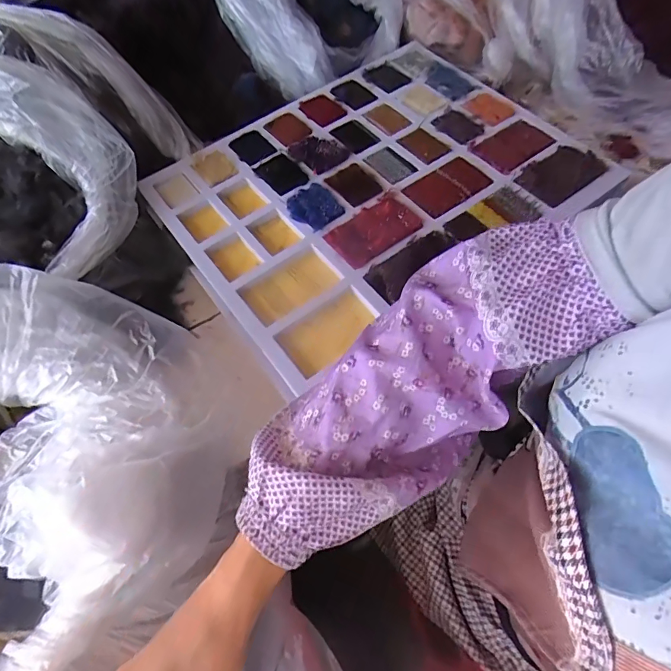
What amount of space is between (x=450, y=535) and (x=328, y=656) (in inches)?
6.43

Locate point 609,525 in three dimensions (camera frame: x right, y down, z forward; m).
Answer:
(0.133, 0.092, 0.215)

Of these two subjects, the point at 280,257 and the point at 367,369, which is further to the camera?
the point at 280,257

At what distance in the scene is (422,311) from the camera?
27.5 cm

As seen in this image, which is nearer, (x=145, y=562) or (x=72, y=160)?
(x=145, y=562)

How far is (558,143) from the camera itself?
0.507 m

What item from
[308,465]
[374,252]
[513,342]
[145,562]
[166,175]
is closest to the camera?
[513,342]

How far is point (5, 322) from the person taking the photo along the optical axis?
14.42 inches

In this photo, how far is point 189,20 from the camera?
660 millimetres

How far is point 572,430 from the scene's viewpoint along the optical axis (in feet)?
0.776

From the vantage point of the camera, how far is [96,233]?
1.473 ft

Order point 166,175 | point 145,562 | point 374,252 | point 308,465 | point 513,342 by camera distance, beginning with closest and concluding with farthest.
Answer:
1. point 513,342
2. point 308,465
3. point 145,562
4. point 374,252
5. point 166,175

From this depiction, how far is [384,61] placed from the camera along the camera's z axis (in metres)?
0.623

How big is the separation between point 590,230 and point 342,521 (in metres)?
0.209

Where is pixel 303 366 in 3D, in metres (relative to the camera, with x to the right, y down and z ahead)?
(-0.029, 0.028, 0.403)

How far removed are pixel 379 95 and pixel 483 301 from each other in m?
0.455

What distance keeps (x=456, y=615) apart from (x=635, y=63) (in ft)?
2.098

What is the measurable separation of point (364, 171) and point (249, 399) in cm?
28.2

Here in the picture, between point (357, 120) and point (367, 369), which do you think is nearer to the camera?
point (367, 369)

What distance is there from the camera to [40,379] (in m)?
0.350

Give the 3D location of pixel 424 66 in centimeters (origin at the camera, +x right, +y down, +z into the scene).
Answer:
(12.0, -36.4, 60.2)

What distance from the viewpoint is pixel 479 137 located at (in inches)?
20.83

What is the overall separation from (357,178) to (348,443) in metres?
0.334
